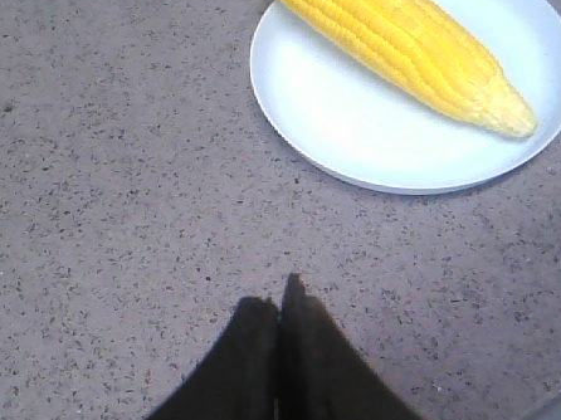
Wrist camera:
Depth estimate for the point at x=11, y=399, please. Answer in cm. 28.3 centimeters.
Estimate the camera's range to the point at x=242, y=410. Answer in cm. 7.9 centimeters.
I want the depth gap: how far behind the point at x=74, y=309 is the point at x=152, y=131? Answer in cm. 5.4 centimeters.
